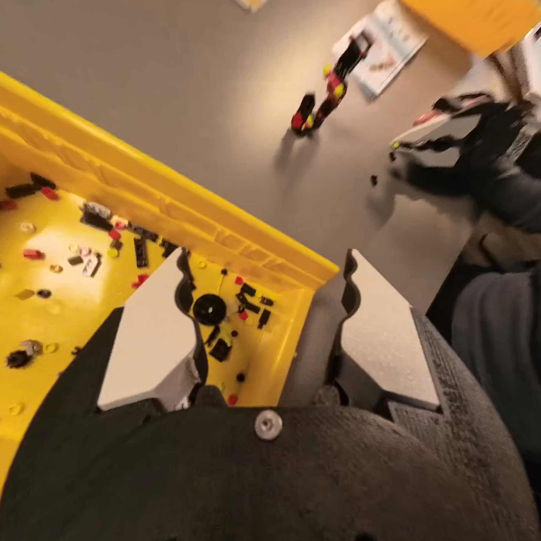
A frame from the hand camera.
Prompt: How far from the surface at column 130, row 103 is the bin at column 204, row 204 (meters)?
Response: 0.189 m

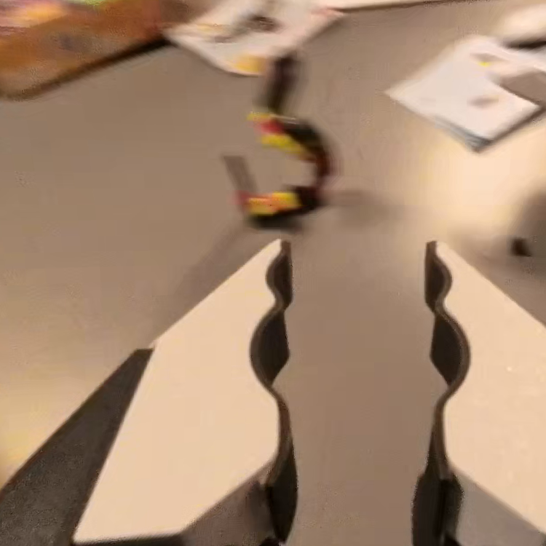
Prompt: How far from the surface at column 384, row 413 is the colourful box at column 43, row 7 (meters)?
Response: 0.444 m

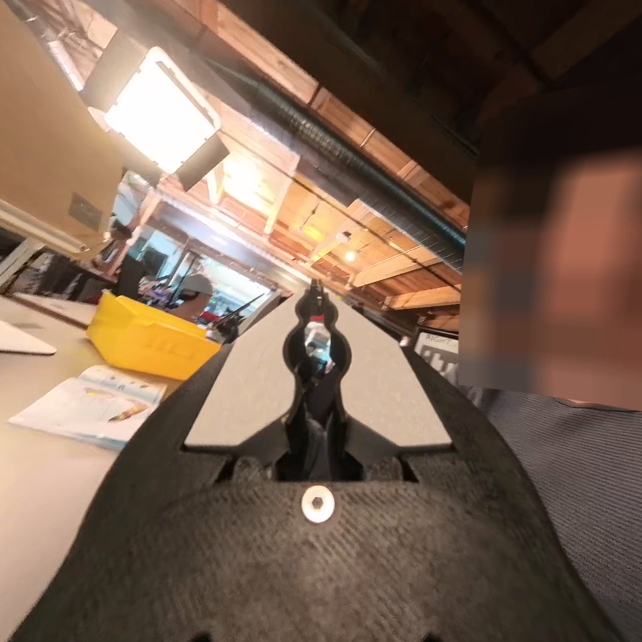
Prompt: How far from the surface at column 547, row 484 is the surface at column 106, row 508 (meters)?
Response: 0.366 m

